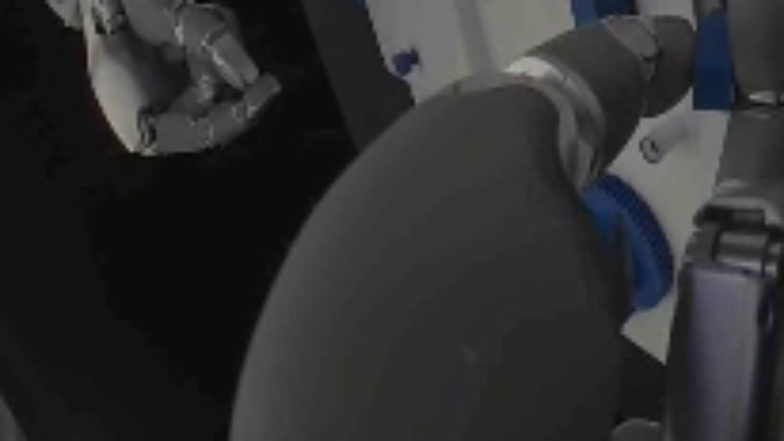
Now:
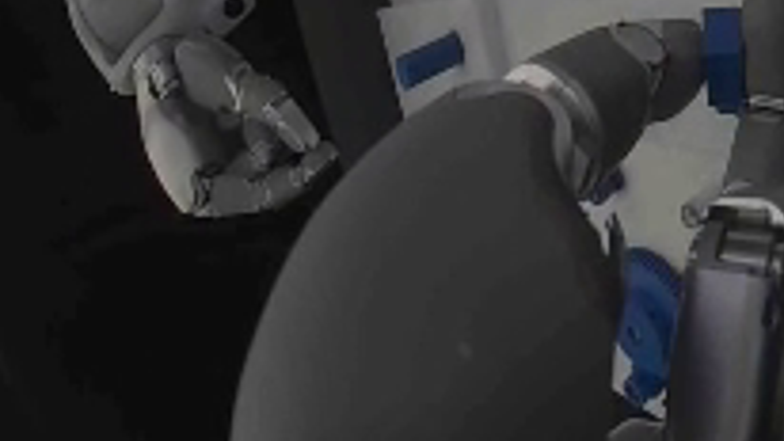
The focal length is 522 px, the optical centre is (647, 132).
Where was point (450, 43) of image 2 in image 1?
out of view
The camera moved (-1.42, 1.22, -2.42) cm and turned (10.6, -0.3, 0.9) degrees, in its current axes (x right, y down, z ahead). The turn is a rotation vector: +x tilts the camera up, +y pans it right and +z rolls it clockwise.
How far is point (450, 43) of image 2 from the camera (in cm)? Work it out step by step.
In image 1: out of view, so can't triangulate
Depth ≈ 28.6 cm
